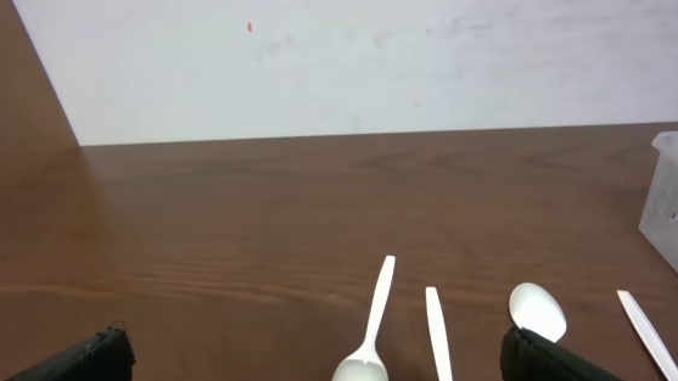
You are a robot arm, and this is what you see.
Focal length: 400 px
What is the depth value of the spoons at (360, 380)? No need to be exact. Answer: Roughly 0.26 metres.
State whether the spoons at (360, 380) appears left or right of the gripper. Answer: Right.
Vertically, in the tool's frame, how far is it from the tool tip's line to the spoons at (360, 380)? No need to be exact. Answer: Down by 0.14 metres.
